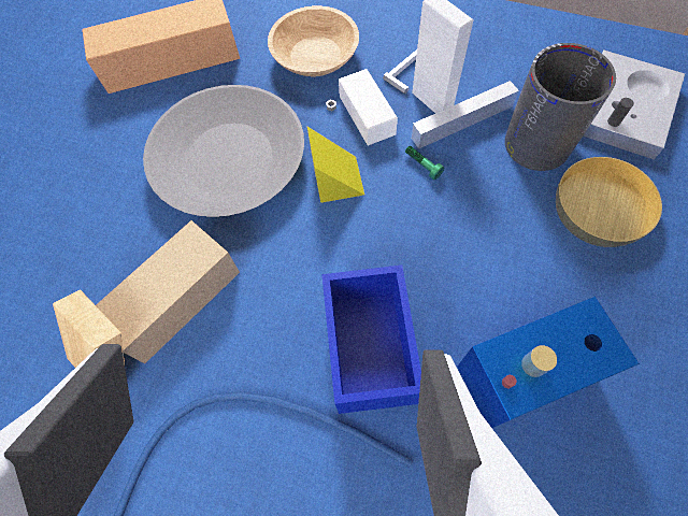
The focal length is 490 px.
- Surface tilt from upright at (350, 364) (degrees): 90
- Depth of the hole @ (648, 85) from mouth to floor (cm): 0.9
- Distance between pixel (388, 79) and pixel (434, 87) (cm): 6.1
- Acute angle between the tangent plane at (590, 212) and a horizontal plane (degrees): 0
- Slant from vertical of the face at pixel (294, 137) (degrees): 57
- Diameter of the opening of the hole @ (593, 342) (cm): 1.2
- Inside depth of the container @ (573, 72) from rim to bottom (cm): 8.8
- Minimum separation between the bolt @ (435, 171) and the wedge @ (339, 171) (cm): 4.7
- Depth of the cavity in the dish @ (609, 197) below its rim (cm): 1.6
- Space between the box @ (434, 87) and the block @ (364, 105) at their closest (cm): 3.9
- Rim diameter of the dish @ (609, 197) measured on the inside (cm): 8.3
